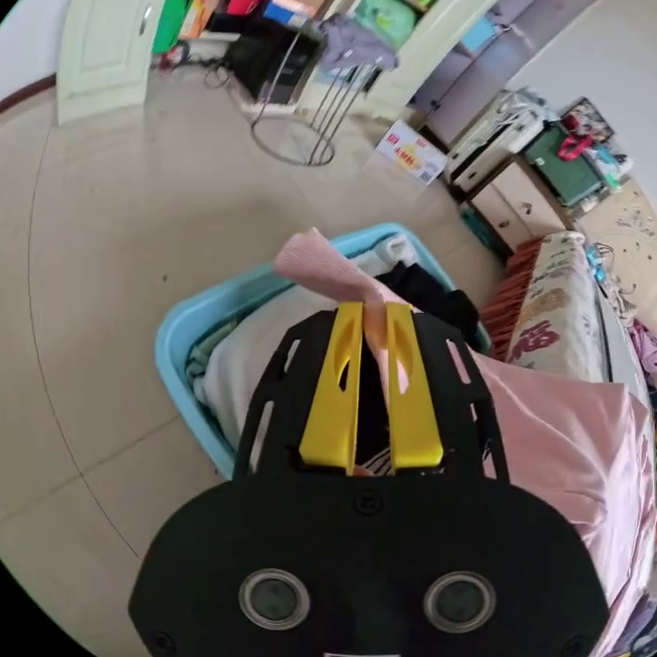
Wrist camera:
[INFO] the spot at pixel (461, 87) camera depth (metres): 1.234
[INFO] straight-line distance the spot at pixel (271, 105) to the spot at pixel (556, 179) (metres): 1.696
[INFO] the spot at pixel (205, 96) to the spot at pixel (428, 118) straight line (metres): 1.721
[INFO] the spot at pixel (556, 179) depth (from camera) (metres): 0.992
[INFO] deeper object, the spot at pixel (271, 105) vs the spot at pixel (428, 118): spot at pixel (428, 118)
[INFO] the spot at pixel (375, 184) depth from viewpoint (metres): 1.116
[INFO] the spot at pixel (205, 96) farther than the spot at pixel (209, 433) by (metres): 0.598
